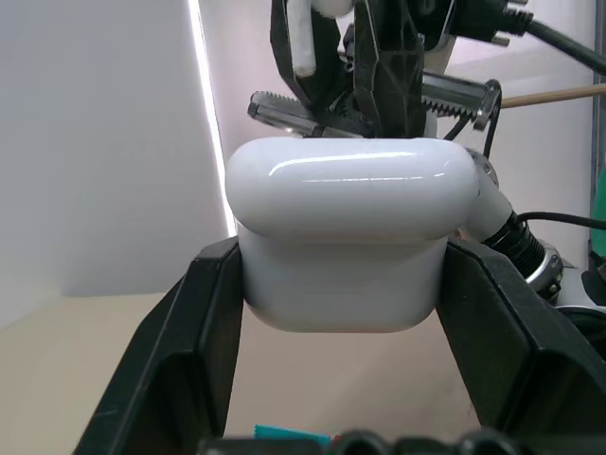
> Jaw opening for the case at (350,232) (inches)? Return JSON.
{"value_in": 1.7}
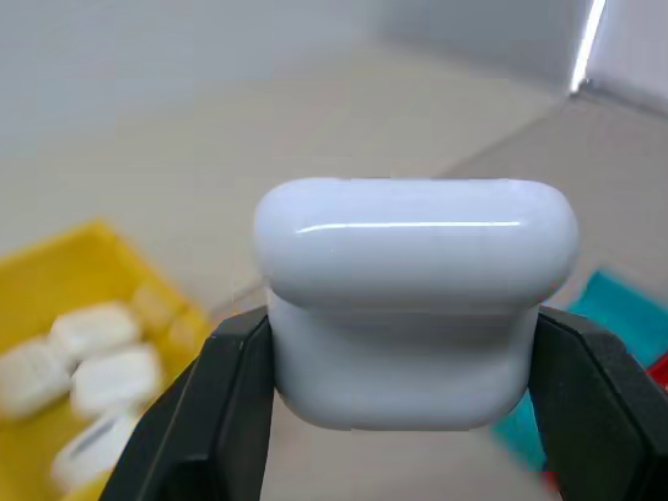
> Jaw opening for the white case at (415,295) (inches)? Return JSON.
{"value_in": 1.8}
